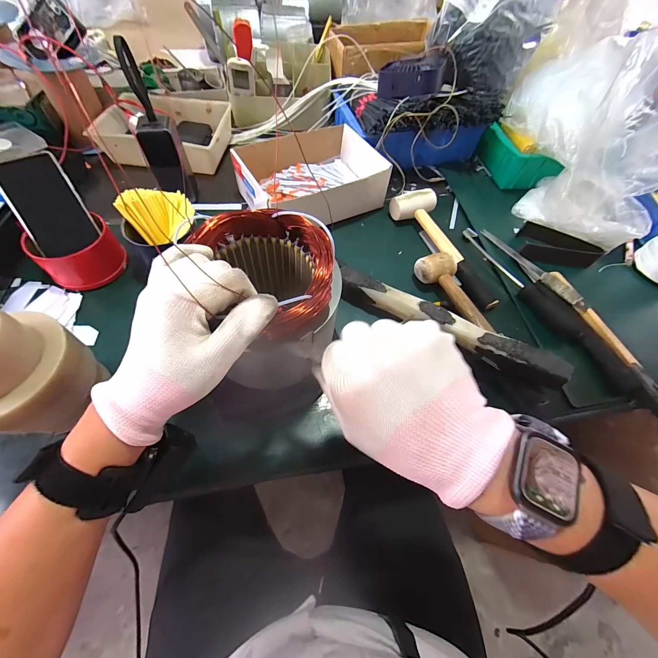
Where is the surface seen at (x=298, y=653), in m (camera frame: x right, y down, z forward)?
(-0.027, 0.293, 0.262)

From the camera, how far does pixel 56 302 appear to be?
421 mm

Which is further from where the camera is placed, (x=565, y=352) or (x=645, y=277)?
(x=645, y=277)

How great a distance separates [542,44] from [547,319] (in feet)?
2.102

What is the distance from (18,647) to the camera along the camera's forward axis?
17.2cm

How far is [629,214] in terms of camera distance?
0.528 metres

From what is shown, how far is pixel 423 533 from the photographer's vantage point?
0.464 meters

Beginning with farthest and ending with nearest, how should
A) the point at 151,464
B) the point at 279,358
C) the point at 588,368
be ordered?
the point at 588,368 → the point at 279,358 → the point at 151,464

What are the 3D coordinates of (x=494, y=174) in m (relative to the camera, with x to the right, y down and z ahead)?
(0.368, -0.343, 0.643)

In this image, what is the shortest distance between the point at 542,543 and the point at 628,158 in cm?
76.8

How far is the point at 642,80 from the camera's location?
16.04 inches

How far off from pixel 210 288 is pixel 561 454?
9.38 inches

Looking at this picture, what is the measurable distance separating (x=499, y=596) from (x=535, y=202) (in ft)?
3.777

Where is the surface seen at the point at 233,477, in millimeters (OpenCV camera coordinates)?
(-110, 173, 336)

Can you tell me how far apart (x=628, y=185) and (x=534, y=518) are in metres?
0.652

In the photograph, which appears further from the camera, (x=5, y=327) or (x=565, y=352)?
(x=565, y=352)

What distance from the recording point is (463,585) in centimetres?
43.1

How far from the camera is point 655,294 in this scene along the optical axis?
53.3 cm

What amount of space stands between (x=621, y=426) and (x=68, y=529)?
1.127 m

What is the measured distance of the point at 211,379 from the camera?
0.676 ft

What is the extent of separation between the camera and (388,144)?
1.939 feet

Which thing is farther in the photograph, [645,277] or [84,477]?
[645,277]

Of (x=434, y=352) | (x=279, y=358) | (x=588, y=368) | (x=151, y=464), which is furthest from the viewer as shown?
(x=588, y=368)
